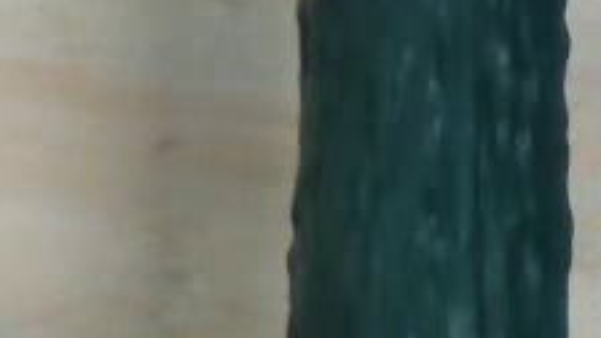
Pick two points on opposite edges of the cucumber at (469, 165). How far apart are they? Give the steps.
True span ≈ 3.2 cm
Opposite edges: (300, 164), (568, 167)
Span in the image = √((568 - 300)² + (167 - 164)²) = 268 px
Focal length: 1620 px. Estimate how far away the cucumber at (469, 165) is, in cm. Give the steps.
Distance from the camera = focal length · true span / span in the image = 1620 · 3.2 / 268 = 19.3 cm
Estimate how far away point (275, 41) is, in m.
0.293
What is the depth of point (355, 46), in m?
0.191
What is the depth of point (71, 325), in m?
0.281
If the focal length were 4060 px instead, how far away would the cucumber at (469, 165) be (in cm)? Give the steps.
Distance from the camera = focal length · true span / span in the image = 4060 · 3.2 / 268 = 48.5 cm
